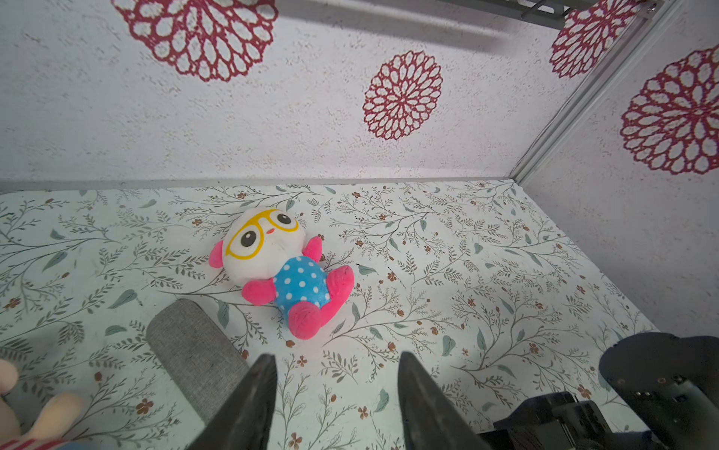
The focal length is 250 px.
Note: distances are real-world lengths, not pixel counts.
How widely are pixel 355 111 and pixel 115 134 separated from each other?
0.407m

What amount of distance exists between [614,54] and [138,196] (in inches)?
39.24

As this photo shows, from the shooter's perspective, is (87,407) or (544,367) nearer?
(87,407)

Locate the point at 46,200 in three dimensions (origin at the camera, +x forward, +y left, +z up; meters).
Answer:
(0.397, 0.472, 0.032)

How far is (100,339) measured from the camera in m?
0.297

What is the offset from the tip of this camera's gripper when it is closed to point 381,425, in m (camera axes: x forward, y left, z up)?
(0.199, -0.044, -0.173)

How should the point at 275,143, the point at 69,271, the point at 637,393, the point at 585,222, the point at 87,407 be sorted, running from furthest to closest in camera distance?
the point at 585,222, the point at 275,143, the point at 69,271, the point at 87,407, the point at 637,393

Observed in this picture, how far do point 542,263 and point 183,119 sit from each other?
2.367ft

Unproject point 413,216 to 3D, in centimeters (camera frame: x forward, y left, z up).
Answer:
(53.3, -14.7, 1.2)

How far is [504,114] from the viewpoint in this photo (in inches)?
23.33

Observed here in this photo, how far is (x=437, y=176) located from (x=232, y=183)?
49.3 centimetres

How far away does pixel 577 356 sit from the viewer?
1.311ft

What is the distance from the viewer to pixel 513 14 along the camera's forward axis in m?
0.372

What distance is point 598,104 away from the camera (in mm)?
600

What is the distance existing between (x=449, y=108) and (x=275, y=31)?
0.372 m

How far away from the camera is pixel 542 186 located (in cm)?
73.5

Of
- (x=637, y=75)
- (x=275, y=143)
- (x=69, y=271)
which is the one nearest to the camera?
(x=69, y=271)

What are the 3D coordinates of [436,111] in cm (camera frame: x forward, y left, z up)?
(53.9, -19.9, 22.2)

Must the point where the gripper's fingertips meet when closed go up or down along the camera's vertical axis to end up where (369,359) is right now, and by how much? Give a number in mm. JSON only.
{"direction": "down", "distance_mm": 122}

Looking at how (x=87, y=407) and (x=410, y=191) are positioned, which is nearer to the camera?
(x=87, y=407)

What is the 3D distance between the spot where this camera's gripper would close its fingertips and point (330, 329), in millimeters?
275

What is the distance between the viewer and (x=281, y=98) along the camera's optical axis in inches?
17.20

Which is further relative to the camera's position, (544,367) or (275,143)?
(275,143)

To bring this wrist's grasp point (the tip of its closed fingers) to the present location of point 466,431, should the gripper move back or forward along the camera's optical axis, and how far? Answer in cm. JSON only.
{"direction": "back", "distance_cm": 3.6}

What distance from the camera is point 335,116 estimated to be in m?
0.487

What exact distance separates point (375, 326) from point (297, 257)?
0.150 m

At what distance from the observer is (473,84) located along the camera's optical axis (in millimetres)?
514
